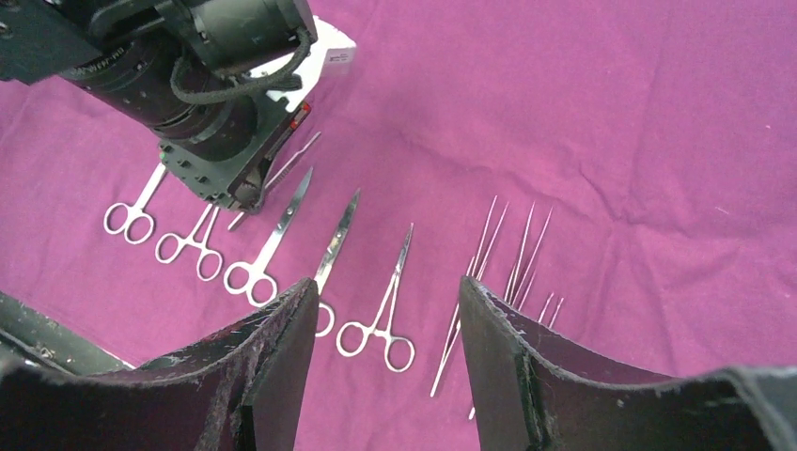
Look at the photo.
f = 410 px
What advance is still needed to bring the fingertips level with the instrument located at (369, 331)?
A. 28.3 cm
B. 3.9 cm
C. 14.6 cm
D. 7.6 cm
=> D
Give the horizontal offset in the image from the fingertips to the instrument located at (369, 331).
A. 2.1 cm to the right
B. 2.1 cm to the left
=> B
